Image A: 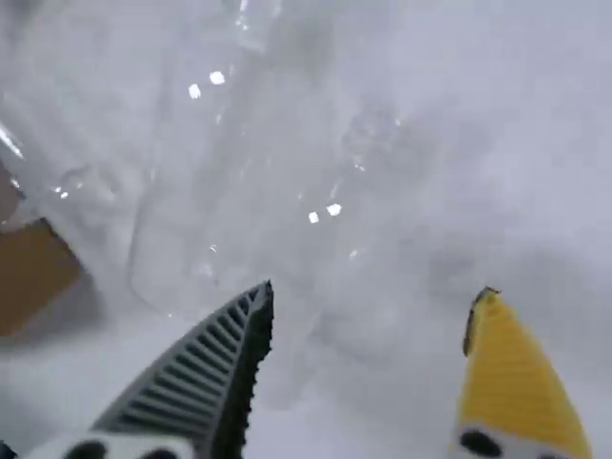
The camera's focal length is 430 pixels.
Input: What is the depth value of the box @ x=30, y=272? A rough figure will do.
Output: roughly 8 inches
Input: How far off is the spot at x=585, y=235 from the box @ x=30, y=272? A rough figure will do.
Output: roughly 10 inches
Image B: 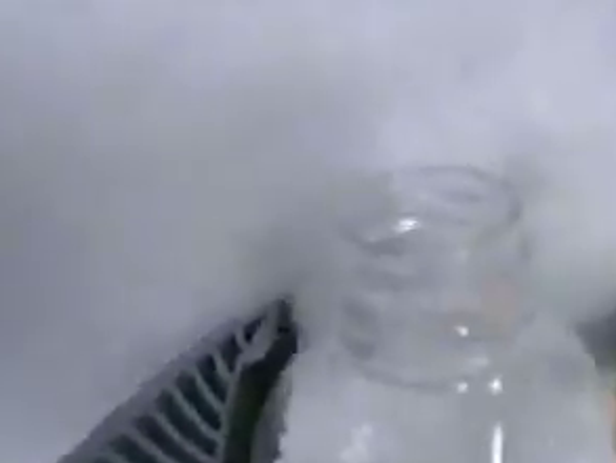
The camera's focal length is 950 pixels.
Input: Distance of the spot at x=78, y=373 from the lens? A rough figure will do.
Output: roughly 6 inches
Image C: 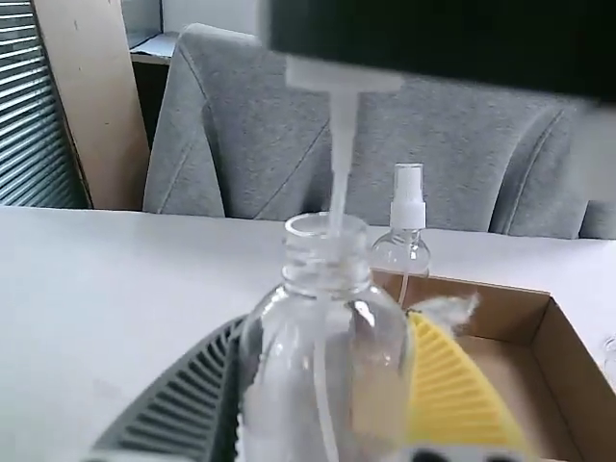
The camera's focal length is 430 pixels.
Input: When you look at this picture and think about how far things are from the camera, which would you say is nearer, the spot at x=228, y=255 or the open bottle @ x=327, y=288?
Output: the open bottle @ x=327, y=288
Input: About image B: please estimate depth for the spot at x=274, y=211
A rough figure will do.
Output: roughly 5 inches
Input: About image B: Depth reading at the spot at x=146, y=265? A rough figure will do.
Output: roughly 5 inches
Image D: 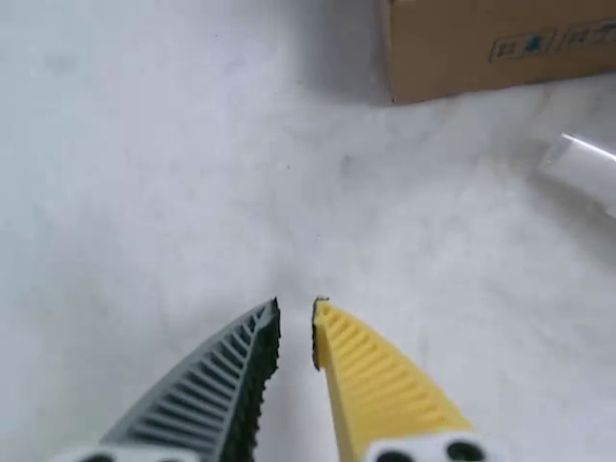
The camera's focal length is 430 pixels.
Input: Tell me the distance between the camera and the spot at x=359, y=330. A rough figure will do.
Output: roughly 5 inches
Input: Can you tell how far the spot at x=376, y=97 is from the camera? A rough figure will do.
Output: roughly 8 inches
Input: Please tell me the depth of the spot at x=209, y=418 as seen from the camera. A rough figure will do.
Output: roughly 3 inches
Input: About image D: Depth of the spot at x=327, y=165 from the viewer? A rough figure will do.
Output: roughly 7 inches
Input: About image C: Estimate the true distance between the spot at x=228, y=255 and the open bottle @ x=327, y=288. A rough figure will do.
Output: roughly 13 inches
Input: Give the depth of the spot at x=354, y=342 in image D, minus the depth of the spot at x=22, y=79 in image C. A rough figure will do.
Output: -31 inches
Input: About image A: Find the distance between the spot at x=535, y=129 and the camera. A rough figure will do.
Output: roughly 5 inches
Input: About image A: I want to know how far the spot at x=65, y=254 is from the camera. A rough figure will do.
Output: roughly 9 inches
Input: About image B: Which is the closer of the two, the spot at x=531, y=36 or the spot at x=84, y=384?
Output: the spot at x=531, y=36
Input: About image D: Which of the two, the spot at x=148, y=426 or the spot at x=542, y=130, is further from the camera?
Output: the spot at x=542, y=130
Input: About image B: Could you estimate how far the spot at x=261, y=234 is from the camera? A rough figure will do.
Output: roughly 5 inches
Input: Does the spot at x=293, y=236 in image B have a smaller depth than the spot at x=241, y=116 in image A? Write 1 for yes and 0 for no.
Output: 1
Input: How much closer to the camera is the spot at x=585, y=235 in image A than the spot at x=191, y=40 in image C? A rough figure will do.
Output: 11 inches
